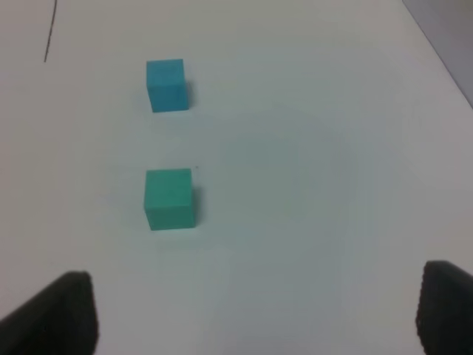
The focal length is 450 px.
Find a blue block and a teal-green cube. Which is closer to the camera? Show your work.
Blue block: at (165, 74), depth ~ 48.2 cm
Teal-green cube: at (168, 190), depth ~ 38.9 cm
Compare the depths: 38.9 < 48.2
Closer: teal-green cube
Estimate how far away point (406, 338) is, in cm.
35.4
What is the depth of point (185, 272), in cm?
38.6
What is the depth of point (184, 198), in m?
0.384
